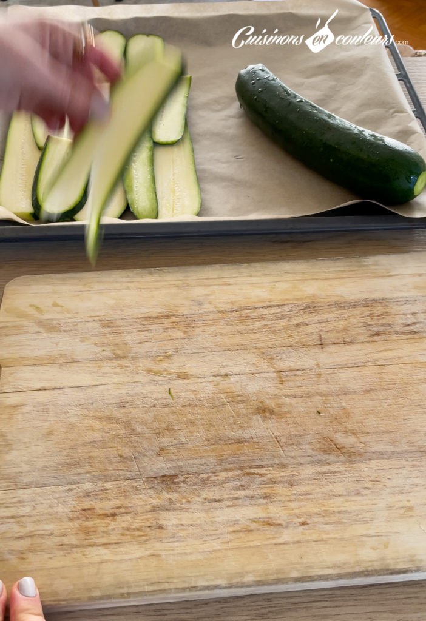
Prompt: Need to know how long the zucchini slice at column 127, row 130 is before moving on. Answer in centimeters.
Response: 17.0 cm

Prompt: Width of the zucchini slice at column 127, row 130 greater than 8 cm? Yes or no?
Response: no

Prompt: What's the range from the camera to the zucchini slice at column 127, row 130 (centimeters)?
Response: 59.2 cm

